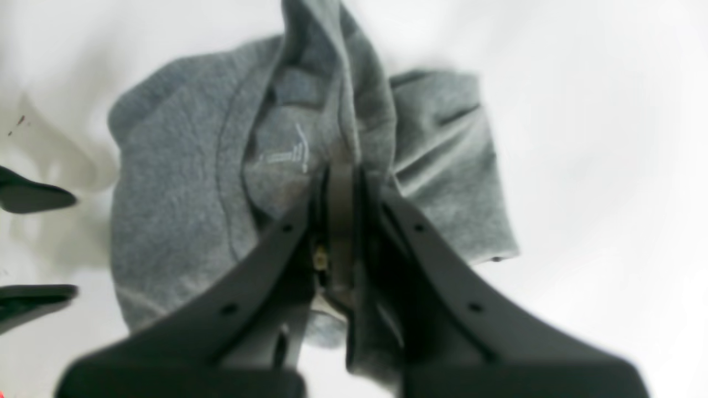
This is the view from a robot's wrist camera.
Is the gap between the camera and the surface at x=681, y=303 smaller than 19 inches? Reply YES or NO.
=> YES.
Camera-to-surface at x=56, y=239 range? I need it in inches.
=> About 9.9 inches.
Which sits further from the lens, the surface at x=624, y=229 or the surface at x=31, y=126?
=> The surface at x=31, y=126.
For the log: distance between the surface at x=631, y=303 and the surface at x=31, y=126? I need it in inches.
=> About 18.8 inches.
